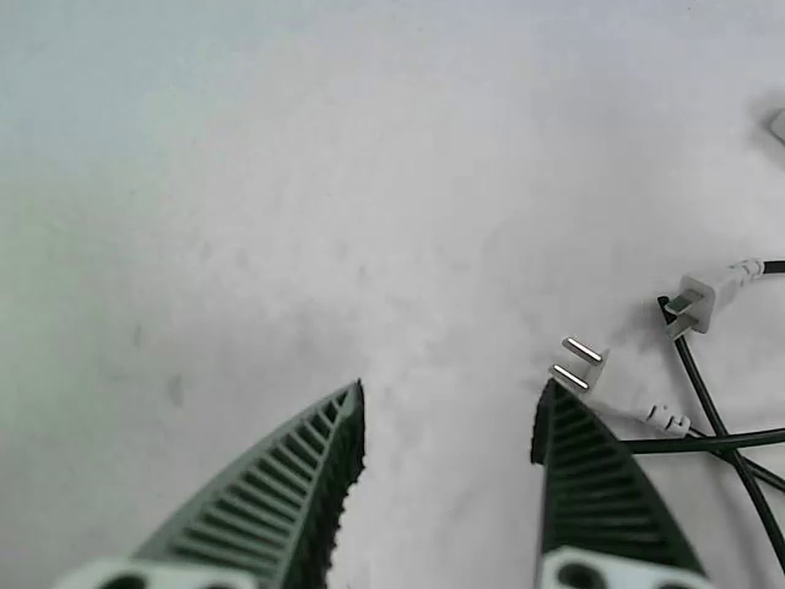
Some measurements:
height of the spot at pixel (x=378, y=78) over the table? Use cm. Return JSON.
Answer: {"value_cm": 0.0}
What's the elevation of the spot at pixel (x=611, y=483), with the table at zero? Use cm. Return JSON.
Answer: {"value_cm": 11.0}
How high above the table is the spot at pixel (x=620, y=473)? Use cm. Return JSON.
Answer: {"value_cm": 10.8}
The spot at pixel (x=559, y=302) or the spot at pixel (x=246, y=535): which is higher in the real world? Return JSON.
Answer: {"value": "spot at pixel (x=246, y=535)"}
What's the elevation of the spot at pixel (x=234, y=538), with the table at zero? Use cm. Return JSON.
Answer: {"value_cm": 12.1}
